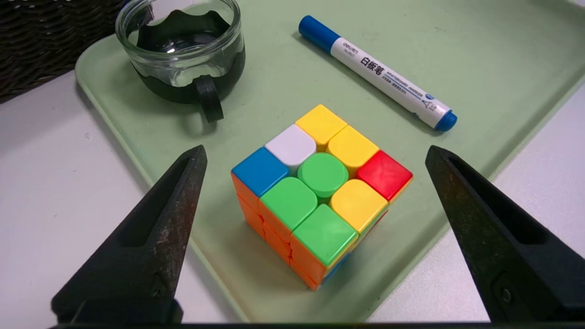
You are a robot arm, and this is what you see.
- the pen width, estimated: 1.5 centimetres
- object length the pen: 14.3 centimetres
- deeper object, the puzzle cube near 320,183 vs the pen: the pen
